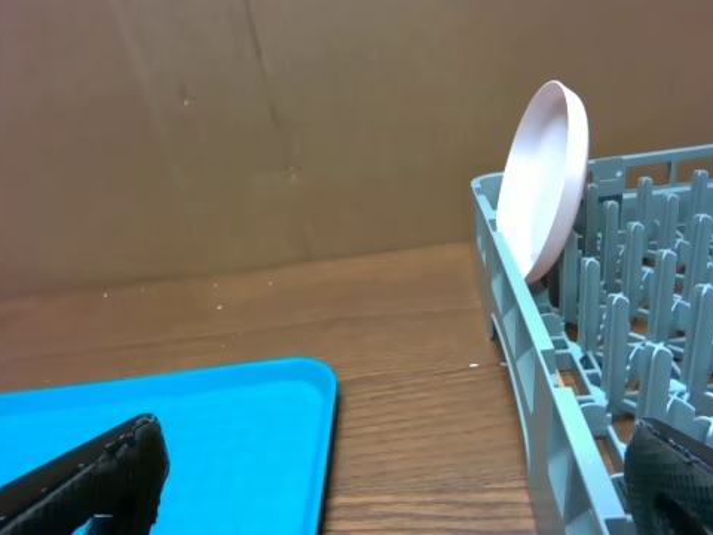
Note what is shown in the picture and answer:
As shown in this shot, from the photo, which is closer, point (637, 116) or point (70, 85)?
point (637, 116)

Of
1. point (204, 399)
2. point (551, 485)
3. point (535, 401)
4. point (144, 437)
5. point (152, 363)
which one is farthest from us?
point (152, 363)

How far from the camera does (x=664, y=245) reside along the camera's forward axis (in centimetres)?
43.7

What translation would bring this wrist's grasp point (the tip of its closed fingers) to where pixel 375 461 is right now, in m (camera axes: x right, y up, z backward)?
(0.006, -0.097, -0.231)

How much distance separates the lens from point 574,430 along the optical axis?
188 millimetres

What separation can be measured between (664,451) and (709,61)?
1.979ft

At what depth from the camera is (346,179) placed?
1.959ft

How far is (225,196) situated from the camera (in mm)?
626

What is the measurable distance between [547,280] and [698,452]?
383mm

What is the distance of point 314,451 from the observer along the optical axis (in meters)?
0.342

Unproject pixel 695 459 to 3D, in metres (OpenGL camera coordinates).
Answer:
(0.053, -0.030, -0.071)

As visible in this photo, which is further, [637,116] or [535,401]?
[637,116]

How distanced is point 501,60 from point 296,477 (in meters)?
0.465

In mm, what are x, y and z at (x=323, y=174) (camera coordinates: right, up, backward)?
(-40, 114, -598)

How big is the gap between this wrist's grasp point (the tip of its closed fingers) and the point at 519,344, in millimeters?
222

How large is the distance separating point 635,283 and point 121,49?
1.912 ft

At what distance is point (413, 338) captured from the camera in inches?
17.58

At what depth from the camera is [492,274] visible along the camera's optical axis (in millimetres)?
391

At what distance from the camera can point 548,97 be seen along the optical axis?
16.92 inches

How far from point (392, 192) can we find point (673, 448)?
0.537 meters

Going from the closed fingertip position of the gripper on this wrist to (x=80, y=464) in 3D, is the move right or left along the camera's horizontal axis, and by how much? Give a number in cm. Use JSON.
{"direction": "left", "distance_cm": 4.9}

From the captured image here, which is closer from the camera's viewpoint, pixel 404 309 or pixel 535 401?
pixel 535 401

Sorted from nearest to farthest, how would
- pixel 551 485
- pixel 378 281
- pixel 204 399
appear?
pixel 551 485, pixel 204 399, pixel 378 281

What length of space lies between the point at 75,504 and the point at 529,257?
0.392 meters

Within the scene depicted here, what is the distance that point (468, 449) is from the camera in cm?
31.7

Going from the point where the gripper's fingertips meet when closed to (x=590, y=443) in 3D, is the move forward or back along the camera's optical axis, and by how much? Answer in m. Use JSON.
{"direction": "forward", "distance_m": 0.085}

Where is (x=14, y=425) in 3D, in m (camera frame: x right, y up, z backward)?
(-0.299, -0.139, -0.444)
